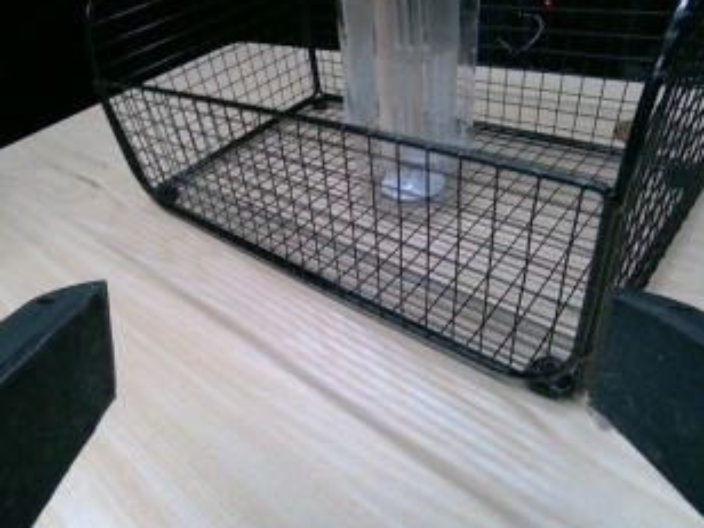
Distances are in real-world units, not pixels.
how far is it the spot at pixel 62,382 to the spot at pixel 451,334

19.7 centimeters

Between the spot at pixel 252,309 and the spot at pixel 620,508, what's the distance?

18.5 centimeters

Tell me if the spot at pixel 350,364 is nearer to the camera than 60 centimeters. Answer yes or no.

yes

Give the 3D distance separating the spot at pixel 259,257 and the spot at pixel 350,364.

10.3 centimeters

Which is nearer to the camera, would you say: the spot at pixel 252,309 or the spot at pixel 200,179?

the spot at pixel 252,309

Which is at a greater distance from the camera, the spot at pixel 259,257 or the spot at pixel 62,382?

the spot at pixel 259,257

